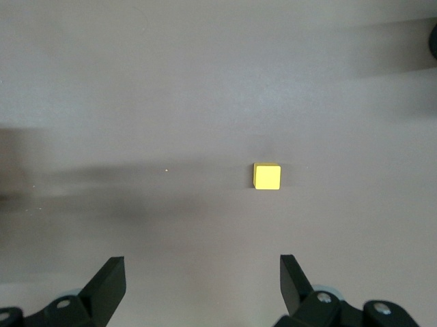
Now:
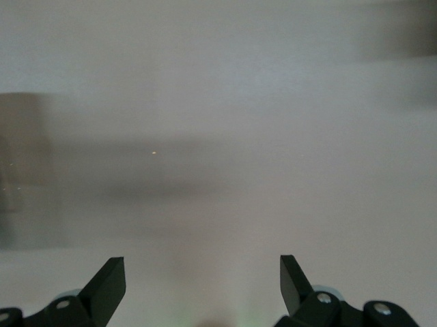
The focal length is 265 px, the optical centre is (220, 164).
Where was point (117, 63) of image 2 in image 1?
[131, 89]
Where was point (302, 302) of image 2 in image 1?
on the gripper
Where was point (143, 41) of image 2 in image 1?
[154, 69]
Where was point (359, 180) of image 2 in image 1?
[363, 189]
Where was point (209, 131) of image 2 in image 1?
[218, 148]
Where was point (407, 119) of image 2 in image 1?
[405, 129]
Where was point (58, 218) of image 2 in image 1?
[75, 237]
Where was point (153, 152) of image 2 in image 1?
[165, 170]
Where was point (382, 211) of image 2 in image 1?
[389, 219]
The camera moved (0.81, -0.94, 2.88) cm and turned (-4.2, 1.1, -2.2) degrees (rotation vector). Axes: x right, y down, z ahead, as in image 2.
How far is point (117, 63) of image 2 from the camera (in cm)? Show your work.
Same point in image 1: (131, 89)
Lens distortion: small
Without the rotation = (131, 89) rotated by (4.2, -1.1, 2.2) degrees = (126, 63)
Parallax in x = 126 - 117 = 9 px, too small to triangulate
Depth by eye ≈ 52.0 cm
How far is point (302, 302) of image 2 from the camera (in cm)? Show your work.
Same point in image 1: it moves with the camera, so can't triangulate
Depth by eye ≈ 11.5 cm
